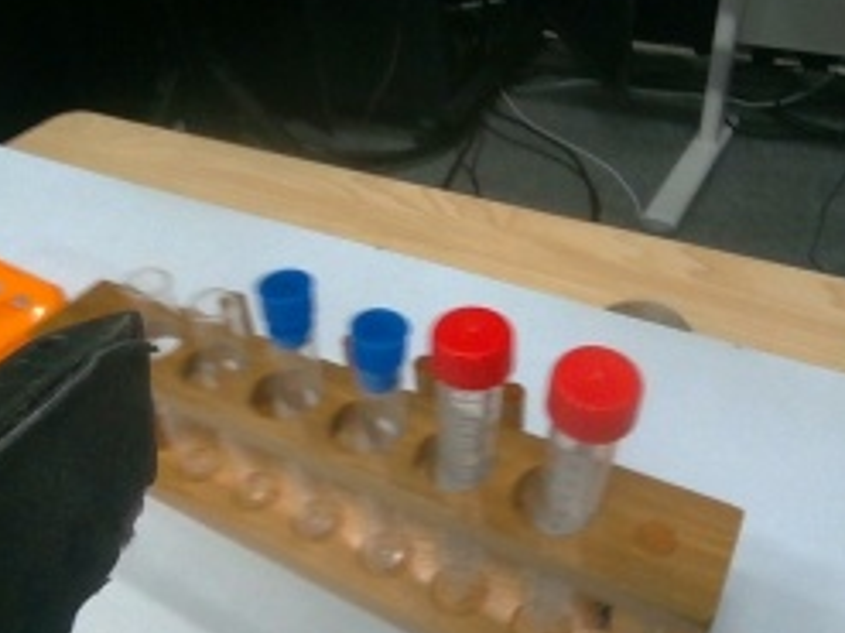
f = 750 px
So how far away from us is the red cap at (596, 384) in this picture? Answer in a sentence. The red cap at (596, 384) sits about 165 millimeters away.
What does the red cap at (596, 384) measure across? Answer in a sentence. My estimate is 18 millimeters.
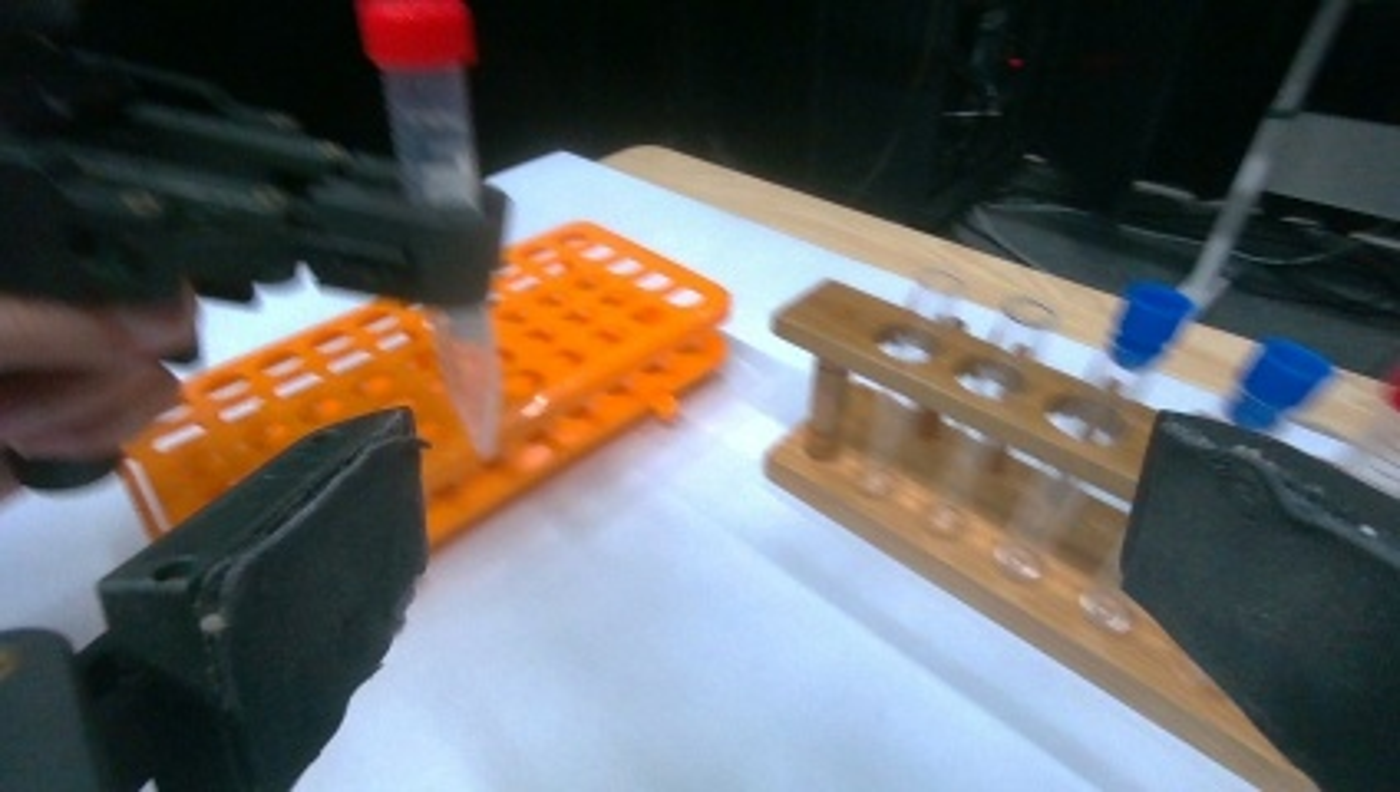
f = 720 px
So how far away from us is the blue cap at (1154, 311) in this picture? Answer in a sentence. The blue cap at (1154, 311) sits about 184 millimeters away.
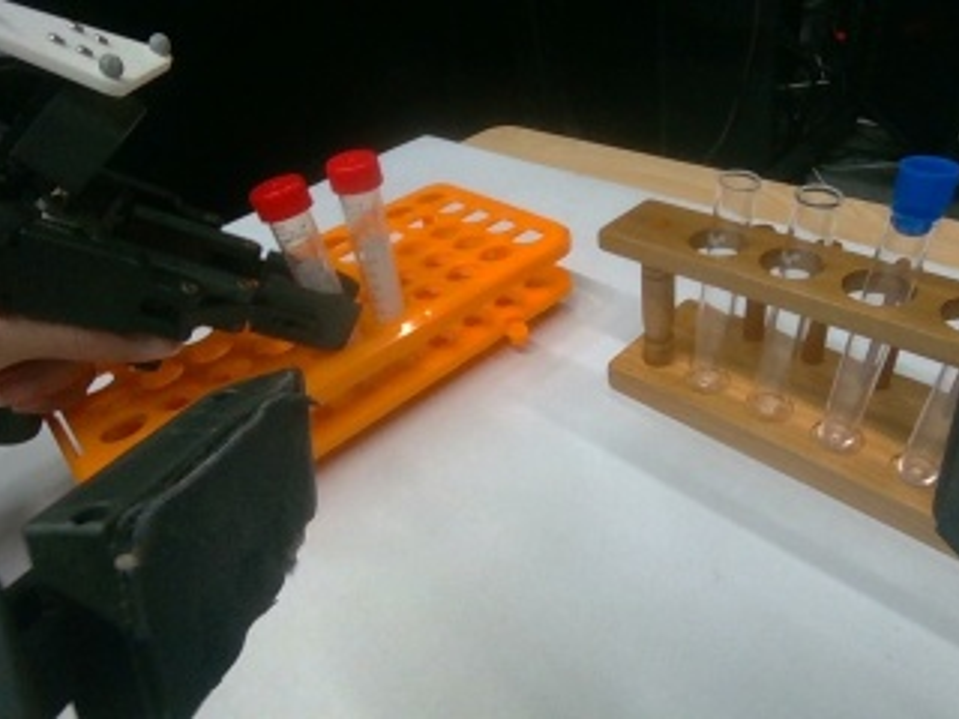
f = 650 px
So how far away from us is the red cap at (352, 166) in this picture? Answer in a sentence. The red cap at (352, 166) sits about 253 millimeters away.
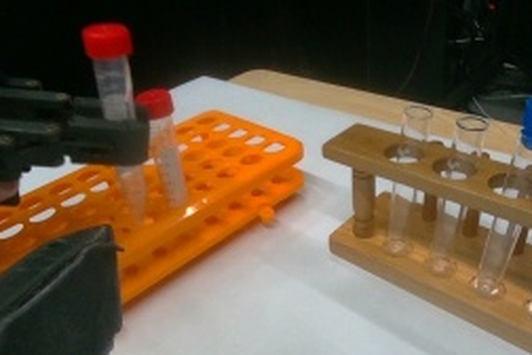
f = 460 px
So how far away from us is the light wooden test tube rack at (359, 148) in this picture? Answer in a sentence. The light wooden test tube rack at (359, 148) sits about 262 millimeters away.
